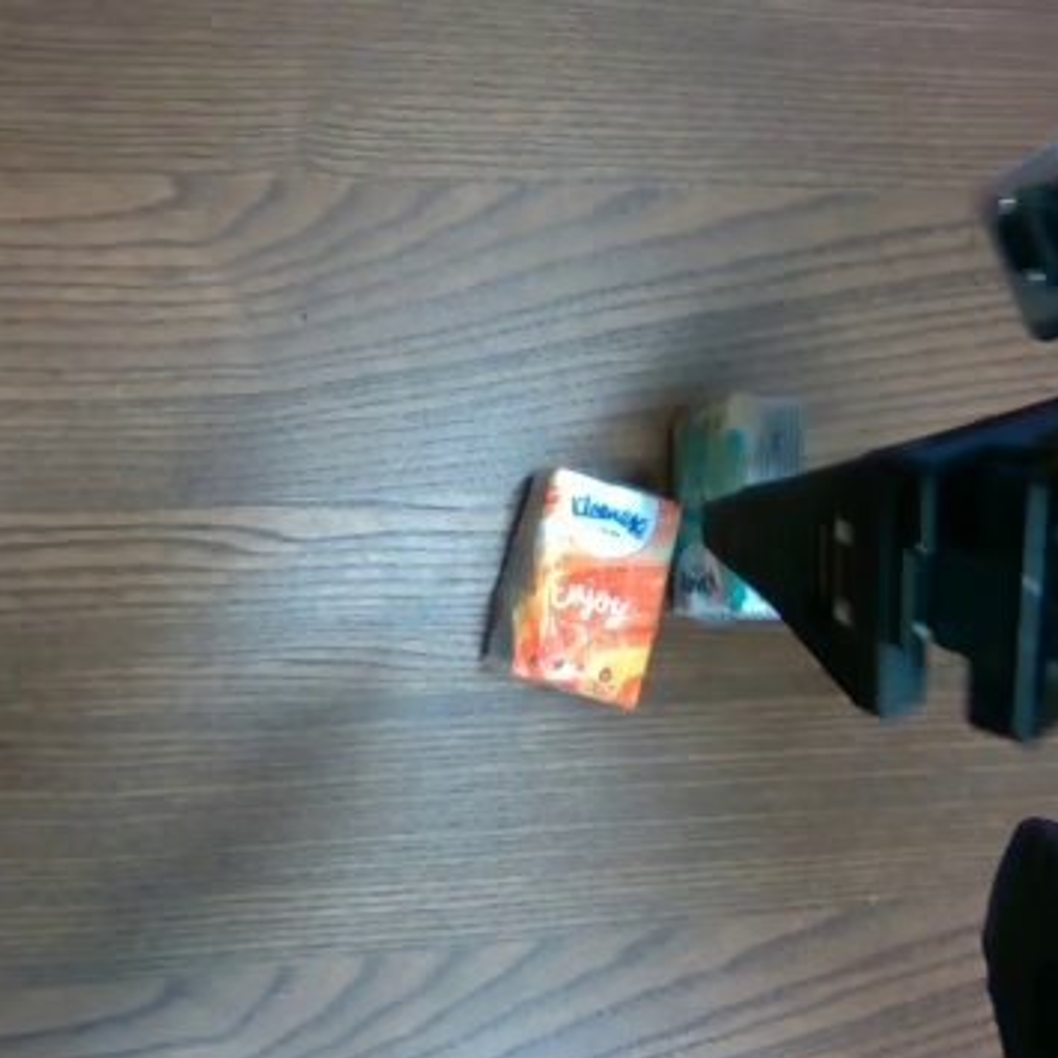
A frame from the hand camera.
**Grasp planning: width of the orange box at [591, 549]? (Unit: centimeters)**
I'd say 5.5 cm.

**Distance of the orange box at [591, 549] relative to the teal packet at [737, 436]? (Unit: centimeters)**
roughly 6.1 cm

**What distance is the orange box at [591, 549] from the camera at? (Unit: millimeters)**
336 mm.

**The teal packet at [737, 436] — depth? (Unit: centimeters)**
It's 32.3 cm away.

